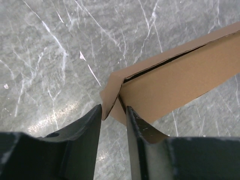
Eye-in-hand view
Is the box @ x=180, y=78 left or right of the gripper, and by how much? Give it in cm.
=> Right 8.4 centimeters
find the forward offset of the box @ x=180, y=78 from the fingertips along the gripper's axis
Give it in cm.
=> 5.2 centimeters
